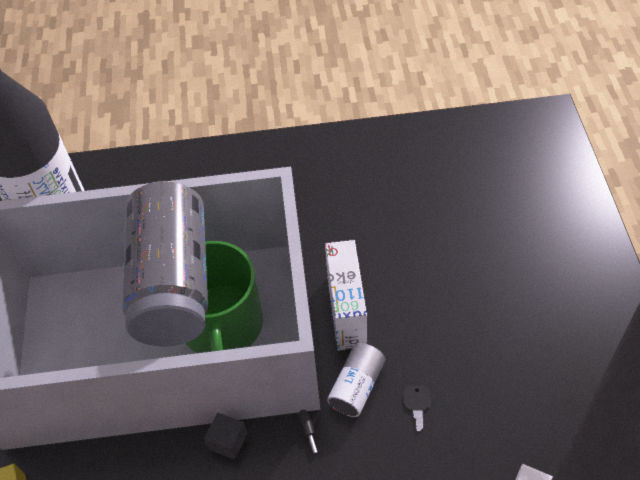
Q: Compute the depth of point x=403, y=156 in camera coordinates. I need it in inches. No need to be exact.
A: 37 in or so.
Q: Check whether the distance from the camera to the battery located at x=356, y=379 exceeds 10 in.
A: Yes
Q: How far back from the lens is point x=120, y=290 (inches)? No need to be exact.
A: Estimated at 34 in.
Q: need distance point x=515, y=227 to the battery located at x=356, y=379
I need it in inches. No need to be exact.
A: Around 10 in.
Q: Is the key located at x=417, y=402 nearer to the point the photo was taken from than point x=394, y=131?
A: Yes
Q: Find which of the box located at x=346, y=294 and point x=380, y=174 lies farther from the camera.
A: That would be point x=380, y=174.
